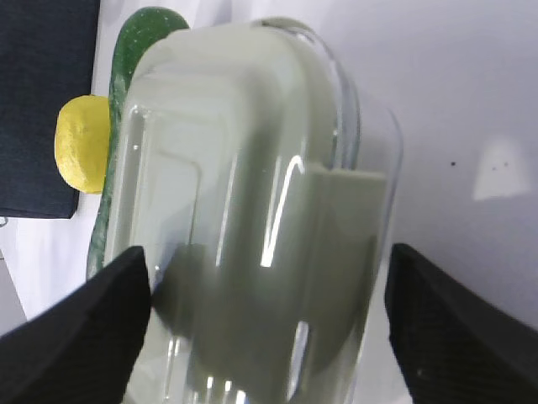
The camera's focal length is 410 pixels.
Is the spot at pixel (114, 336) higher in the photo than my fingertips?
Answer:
no
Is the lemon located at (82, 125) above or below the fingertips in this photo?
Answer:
above
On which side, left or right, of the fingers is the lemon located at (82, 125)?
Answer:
left
